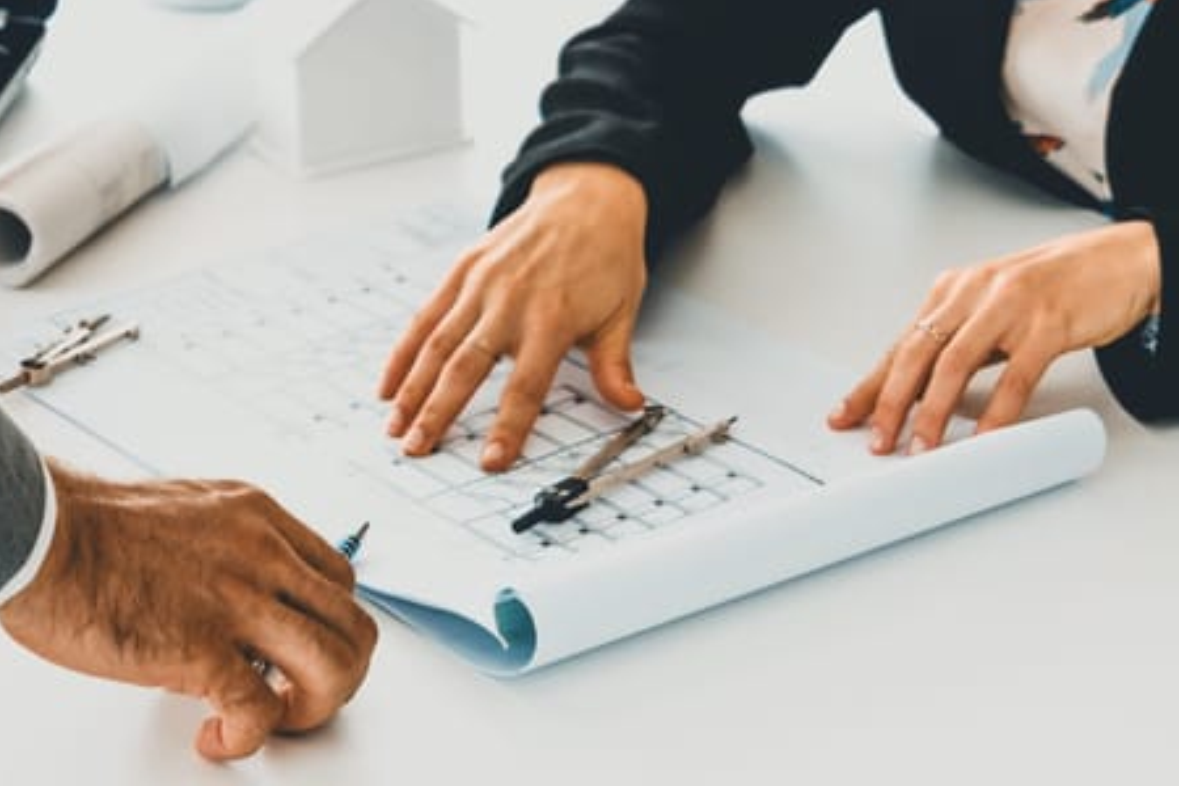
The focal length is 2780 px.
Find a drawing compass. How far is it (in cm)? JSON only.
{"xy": [627, 472], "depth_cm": 147.5}
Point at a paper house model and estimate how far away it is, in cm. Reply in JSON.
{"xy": [357, 69], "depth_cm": 189.5}
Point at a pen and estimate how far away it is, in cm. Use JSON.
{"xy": [349, 556], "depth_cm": 141.2}
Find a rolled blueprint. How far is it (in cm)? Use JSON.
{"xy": [103, 168], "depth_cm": 179.4}
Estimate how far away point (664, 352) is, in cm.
162.8
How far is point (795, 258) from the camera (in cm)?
175.8
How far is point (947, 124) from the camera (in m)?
1.921
